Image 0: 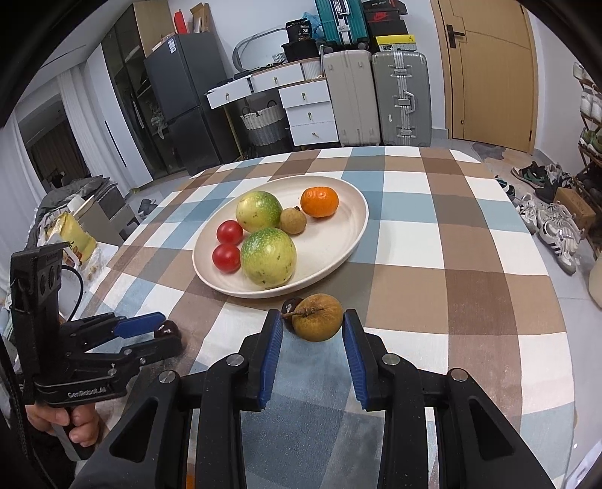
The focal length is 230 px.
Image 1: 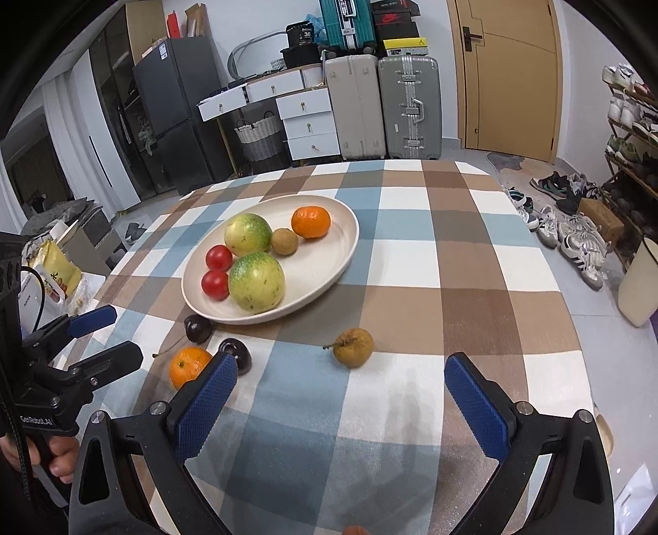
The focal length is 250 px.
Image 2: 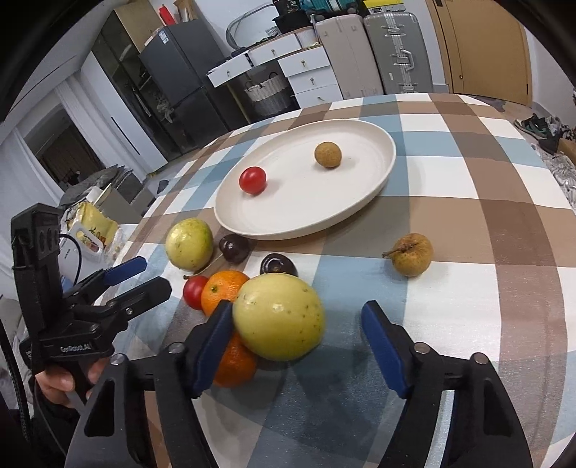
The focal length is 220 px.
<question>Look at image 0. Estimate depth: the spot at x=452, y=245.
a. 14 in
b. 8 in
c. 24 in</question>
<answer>b</answer>
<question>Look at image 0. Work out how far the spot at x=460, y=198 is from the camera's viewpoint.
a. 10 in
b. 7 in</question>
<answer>a</answer>
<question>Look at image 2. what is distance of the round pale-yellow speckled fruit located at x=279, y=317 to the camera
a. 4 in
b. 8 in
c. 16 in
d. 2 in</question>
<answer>a</answer>
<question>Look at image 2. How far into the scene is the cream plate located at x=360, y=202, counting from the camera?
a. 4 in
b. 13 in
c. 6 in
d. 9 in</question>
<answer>c</answer>
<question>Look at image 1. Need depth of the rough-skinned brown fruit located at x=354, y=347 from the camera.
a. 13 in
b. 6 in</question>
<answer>b</answer>
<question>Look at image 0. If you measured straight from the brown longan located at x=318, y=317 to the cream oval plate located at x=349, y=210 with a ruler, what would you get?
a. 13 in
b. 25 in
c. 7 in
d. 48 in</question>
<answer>c</answer>
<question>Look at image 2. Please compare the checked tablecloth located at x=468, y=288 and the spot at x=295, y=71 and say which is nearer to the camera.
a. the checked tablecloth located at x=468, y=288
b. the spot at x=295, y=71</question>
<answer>a</answer>
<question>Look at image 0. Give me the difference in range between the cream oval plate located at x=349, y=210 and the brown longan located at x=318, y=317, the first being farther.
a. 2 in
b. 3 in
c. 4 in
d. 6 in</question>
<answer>d</answer>
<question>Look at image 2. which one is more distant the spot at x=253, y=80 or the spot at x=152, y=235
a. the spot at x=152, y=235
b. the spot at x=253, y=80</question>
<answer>b</answer>
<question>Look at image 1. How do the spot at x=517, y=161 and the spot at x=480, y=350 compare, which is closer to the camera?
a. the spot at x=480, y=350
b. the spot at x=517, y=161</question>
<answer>a</answer>
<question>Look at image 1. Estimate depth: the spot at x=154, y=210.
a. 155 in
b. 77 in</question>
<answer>b</answer>
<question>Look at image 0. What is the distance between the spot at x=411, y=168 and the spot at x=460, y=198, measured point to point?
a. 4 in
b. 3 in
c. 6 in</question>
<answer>a</answer>
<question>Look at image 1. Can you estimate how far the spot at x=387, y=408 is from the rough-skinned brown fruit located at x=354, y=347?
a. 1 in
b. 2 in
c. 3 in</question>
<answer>b</answer>
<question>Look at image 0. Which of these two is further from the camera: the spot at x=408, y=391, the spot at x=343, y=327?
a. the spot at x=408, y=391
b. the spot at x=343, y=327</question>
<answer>b</answer>
